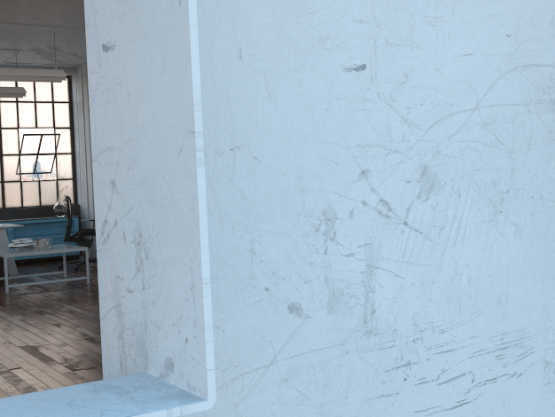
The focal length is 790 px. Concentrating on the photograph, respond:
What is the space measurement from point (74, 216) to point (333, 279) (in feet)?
40.2

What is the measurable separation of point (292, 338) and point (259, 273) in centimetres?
13

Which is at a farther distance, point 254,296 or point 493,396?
point 493,396

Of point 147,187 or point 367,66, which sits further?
point 367,66

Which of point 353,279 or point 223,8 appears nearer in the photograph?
point 223,8

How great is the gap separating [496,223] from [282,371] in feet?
1.90

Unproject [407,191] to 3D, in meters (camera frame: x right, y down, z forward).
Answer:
(0.25, -0.03, 1.50)

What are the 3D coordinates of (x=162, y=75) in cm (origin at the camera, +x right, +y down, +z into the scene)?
(-14, -16, 95)

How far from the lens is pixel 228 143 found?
130 centimetres

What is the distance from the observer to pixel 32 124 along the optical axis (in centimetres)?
1342

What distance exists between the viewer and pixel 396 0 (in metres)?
1.49

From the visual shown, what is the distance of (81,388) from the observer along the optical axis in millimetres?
975

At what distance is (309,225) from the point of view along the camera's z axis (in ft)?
4.55

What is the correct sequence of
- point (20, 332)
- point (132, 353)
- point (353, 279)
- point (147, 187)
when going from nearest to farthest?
point (147, 187) < point (132, 353) < point (353, 279) < point (20, 332)

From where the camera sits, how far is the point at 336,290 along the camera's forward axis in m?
1.42

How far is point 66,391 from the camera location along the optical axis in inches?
37.9

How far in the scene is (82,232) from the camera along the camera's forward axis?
11.4 m

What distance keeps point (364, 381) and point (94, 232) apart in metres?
10.4

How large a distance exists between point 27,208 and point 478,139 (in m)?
12.5

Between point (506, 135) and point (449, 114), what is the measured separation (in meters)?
0.17

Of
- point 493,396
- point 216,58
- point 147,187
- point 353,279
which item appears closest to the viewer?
point 147,187

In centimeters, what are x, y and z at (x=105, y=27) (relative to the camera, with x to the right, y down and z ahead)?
(-25, -26, 111)

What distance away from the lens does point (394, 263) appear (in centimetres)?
149
